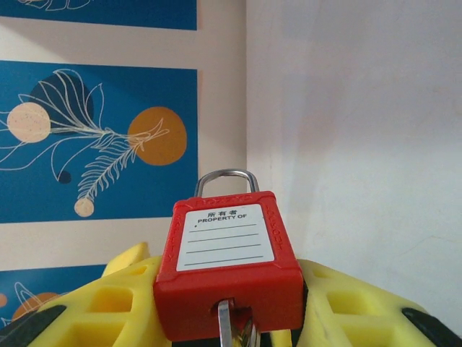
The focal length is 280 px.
What vertical jog, in the gripper's own frame, puts the fingertips in line with the white label? Report lengths in centimeters.
Up 1.7cm

Give the sideways, vertical and forward/back distances from the fingertips to the padlock. Report lengths in centimeters.
Left 0.2cm, up 1.7cm and back 0.7cm

Which way, and how far, should the hand shift sideways to be centered on the white label? Report lengths in centimeters.
Left 0.2cm

